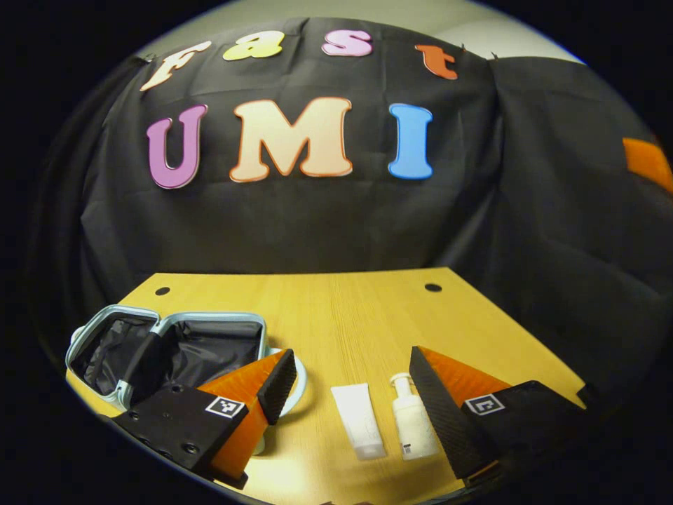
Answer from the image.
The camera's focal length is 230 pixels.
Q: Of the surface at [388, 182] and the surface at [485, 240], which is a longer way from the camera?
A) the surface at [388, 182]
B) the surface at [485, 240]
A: B
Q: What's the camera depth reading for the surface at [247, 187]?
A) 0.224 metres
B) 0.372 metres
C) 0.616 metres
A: C
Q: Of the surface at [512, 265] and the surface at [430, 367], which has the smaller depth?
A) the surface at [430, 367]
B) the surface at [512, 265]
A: A
